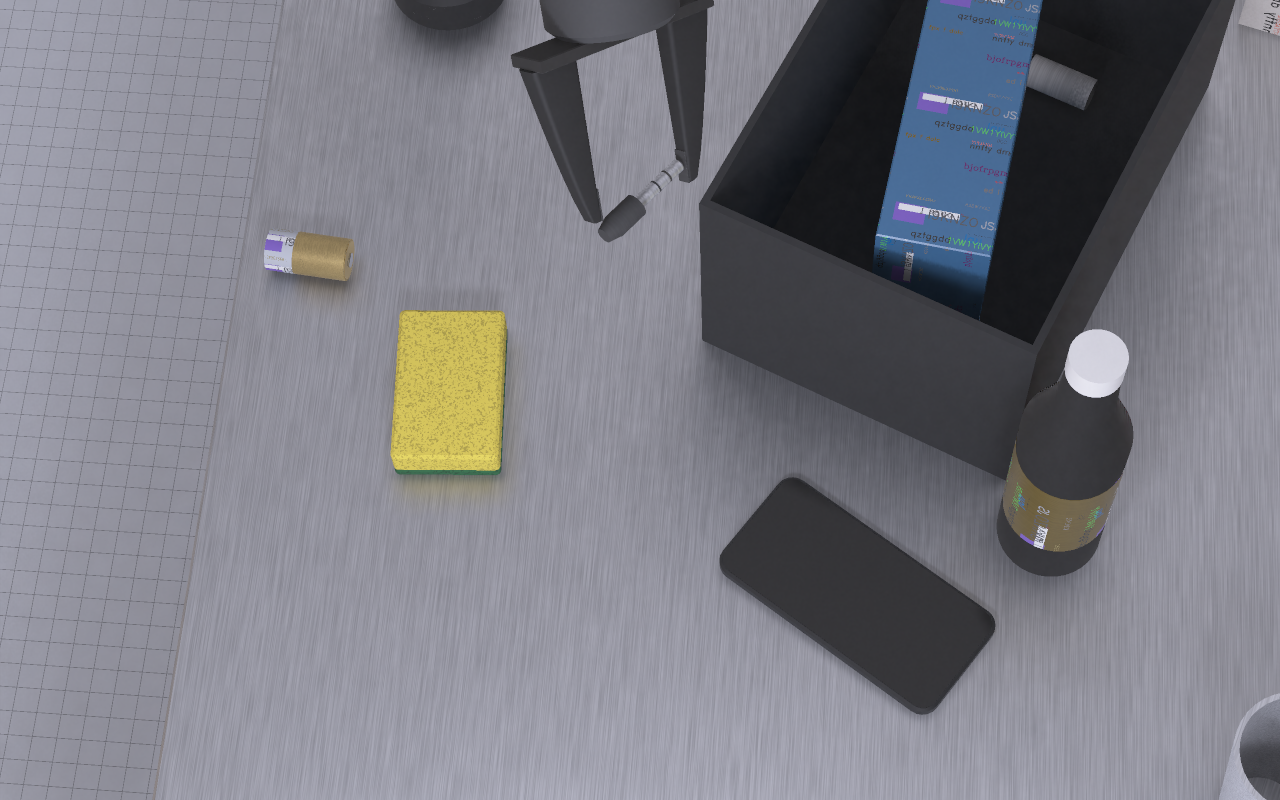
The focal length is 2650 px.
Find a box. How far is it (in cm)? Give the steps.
Pixel: (956, 149)
Endpoints: (898, 137), (1011, 160)
Apparent size = √((1011 - 898)² + (160 - 137)²) = 115 px
Physical size ≈ 6.3 cm
Distance from the camera = focal length × physical size / apparent size = 2650 × 6.3 / 115 = 145.2 cm
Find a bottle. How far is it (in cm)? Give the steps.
Pixel: (1068, 461)
Endpoints: (1017, 434), (1123, 469)
Apparent size = √((1123 - 1017)² + (469 - 434)²) = 112 px
Physical size ≈ 5.8 cm
Distance from the camera = focal length × physical size / apparent size = 2650 × 5.8 / 112 = 137.2 cm
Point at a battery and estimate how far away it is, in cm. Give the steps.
Pixel: (309, 254)
Endpoints: (265, 248), (353, 260)
Apparent size = √((353 - 265)² + (260 - 248)²) = 89 px
Physical size ≈ 5.4 cm
Distance from the camera = focal length × physical size / apparent size = 2650 × 5.4 / 89 = 160.8 cm
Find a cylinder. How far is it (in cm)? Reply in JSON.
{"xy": [1061, 82], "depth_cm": 163.3}
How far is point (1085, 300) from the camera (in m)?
1.513
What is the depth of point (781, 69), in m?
1.471
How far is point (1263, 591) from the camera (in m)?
1.514
